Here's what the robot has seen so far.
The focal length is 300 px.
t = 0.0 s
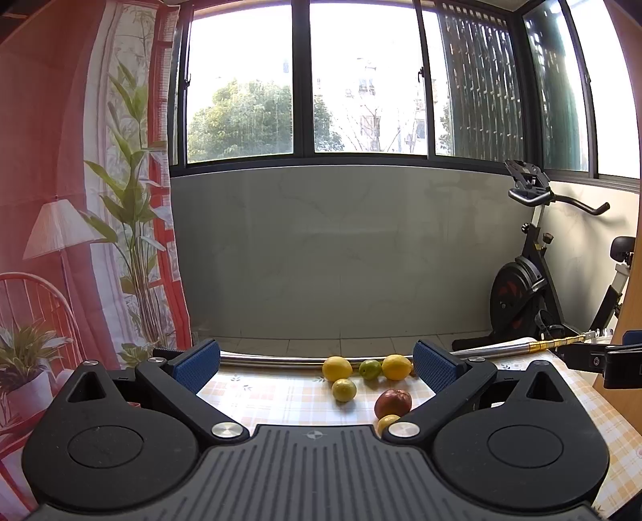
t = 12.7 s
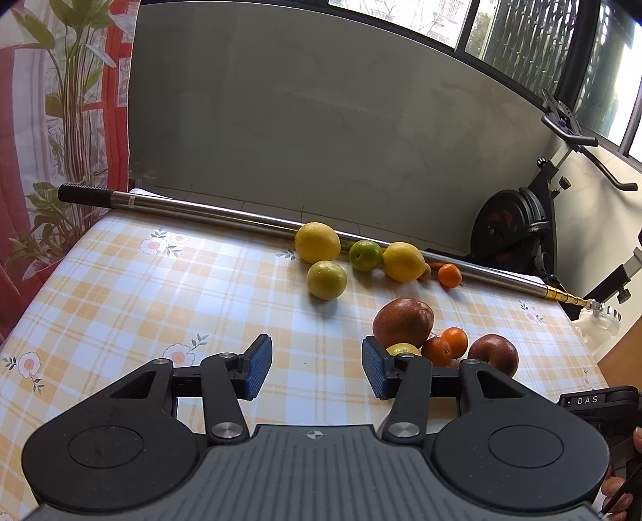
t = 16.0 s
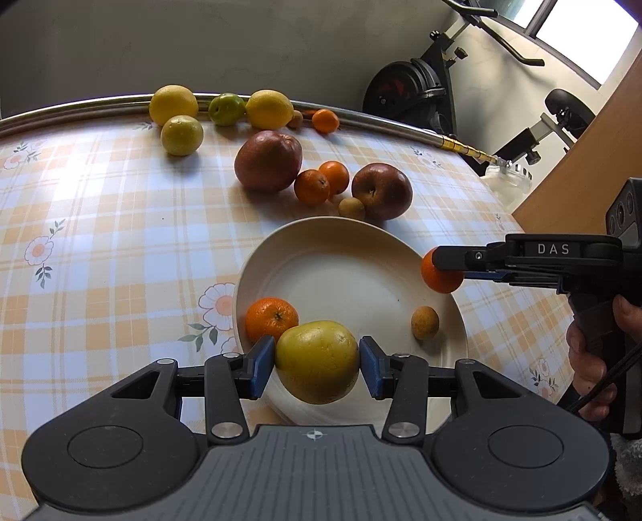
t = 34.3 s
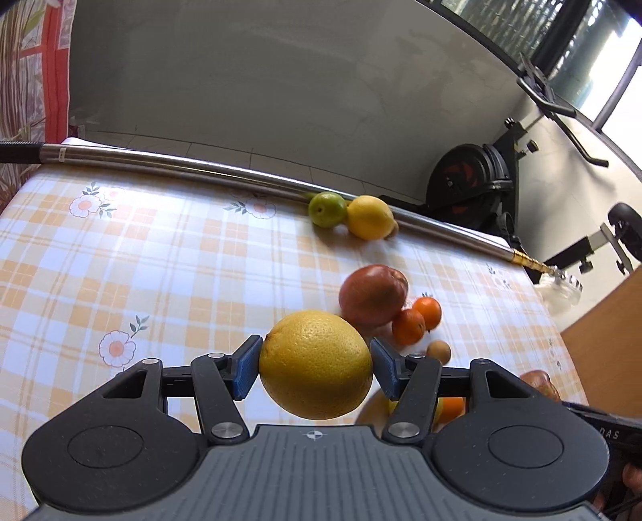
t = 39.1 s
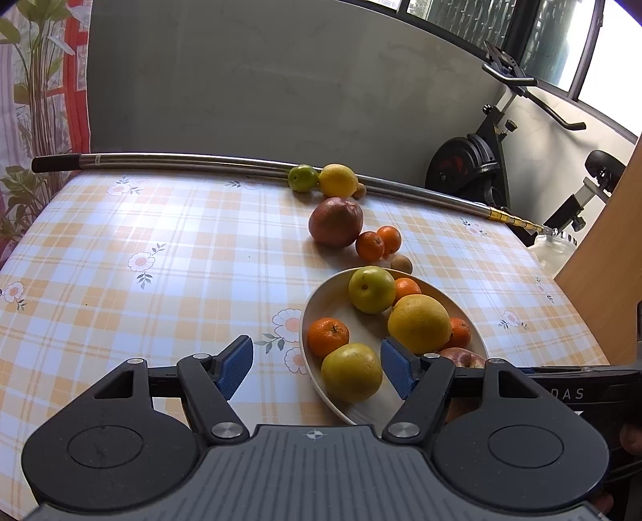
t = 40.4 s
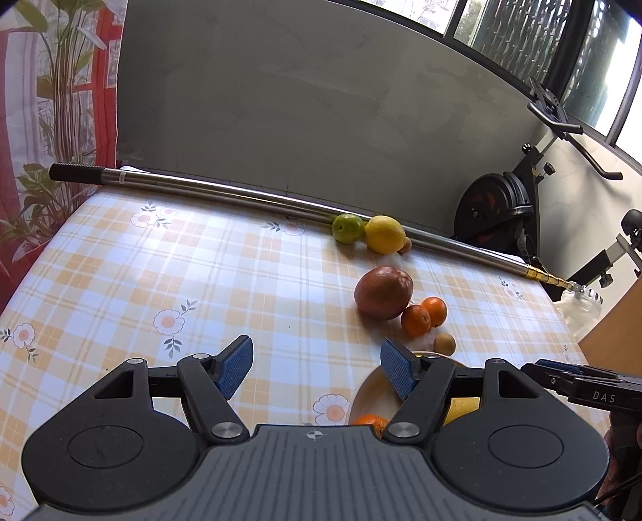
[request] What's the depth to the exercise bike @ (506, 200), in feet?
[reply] 3.7 ft
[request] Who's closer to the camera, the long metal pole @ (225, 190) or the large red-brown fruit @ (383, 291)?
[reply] The large red-brown fruit
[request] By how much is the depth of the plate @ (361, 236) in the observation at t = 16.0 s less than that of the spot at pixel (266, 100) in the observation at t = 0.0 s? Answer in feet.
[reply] 4.2 ft
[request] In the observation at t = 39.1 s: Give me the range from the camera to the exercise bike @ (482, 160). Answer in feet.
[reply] 3.7 ft
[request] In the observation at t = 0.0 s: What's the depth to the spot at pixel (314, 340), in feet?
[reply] 5.7 ft
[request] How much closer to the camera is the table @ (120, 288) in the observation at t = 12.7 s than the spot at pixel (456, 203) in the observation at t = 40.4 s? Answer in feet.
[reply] 4.2 ft
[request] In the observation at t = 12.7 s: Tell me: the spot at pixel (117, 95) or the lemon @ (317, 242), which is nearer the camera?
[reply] The lemon @ (317, 242)
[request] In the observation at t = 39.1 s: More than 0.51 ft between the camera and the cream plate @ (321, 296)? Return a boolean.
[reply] True
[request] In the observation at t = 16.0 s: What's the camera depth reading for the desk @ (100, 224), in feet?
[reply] 0.7 ft
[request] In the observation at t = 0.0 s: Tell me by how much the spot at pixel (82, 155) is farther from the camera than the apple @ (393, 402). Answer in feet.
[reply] 0.3 ft
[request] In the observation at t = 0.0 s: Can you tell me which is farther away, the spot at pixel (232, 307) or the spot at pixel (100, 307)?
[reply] The spot at pixel (232, 307)
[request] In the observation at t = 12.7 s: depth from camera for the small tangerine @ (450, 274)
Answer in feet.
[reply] 1.5 ft
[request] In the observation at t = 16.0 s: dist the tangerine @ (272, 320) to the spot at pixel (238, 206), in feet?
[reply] 0.5 ft
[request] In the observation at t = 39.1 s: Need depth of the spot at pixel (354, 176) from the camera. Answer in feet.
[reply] 1.5 ft
